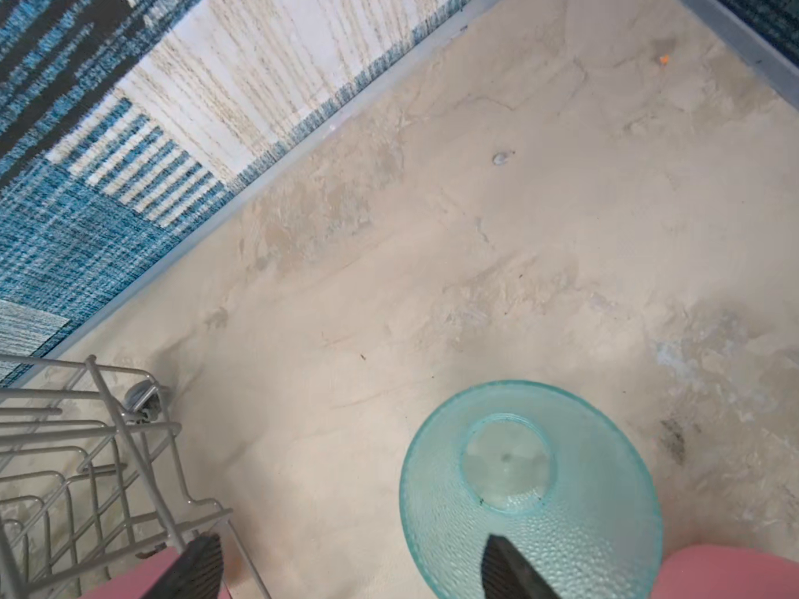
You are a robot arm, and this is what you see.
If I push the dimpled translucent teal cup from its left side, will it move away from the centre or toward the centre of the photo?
away from the centre
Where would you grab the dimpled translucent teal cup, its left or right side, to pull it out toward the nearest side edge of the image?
right
